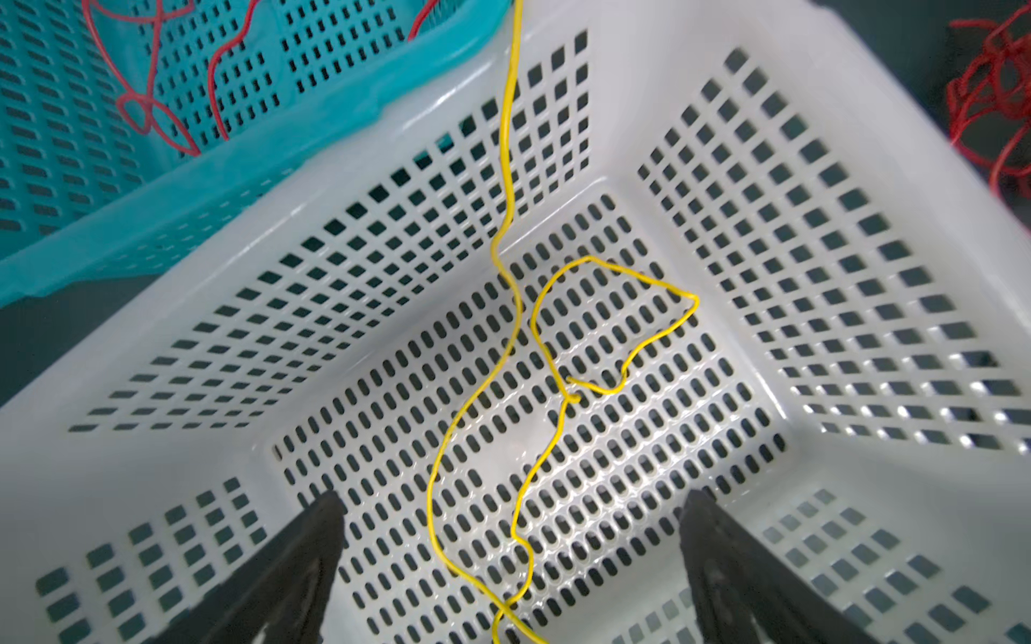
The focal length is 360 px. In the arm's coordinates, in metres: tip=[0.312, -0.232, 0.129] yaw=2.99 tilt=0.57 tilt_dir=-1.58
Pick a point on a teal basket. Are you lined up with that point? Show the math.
Teal basket: at (87, 229)
Where the gripper would land: (523, 422)
Offset right in the picture: about -0.143 m
Offset up in the picture: about 0.078 m
Picture right, in the arm's axes = (cos(yaw), sin(yaw)) = (cos(2.99), sin(2.99)) = (-0.989, 0.151)
Picture up, in the arm's axes = (-sin(yaw), cos(yaw)) = (-0.151, -0.989)
Move = offset right * picture right + offset up * picture up = -0.143 * (-0.989, 0.151) + 0.078 * (-0.151, -0.989) = (0.130, -0.099) m
Target = tip + move = (0.312, -0.232) + (0.130, -0.099) = (0.442, -0.331) m
Distance to move = sqrt(0.130^2 + (-0.099)^2) = 0.163 m
Lined up (within 0.02 m)? 0.163 >= 0.02, so no
